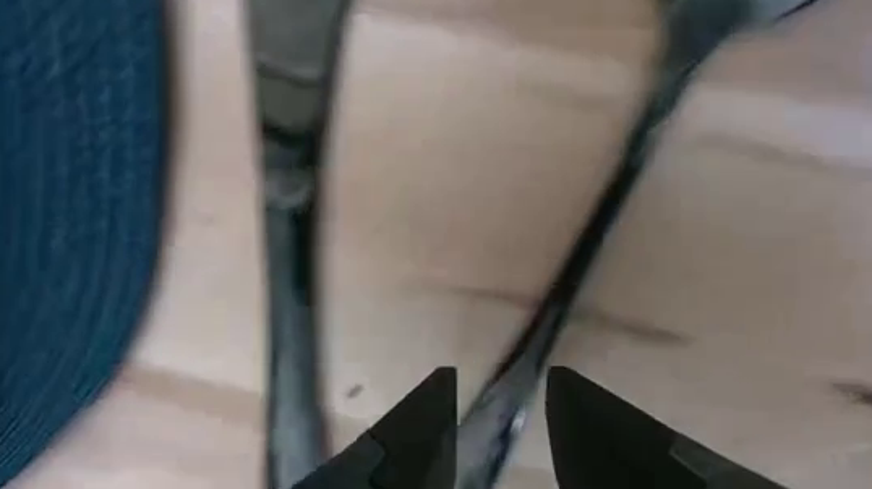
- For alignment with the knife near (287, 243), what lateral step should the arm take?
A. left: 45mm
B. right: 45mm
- A
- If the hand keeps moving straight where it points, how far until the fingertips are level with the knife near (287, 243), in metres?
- 0.012m
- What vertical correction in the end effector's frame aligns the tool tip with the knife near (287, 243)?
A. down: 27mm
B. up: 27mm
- B
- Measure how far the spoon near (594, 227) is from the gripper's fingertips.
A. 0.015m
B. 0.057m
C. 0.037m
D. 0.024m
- C
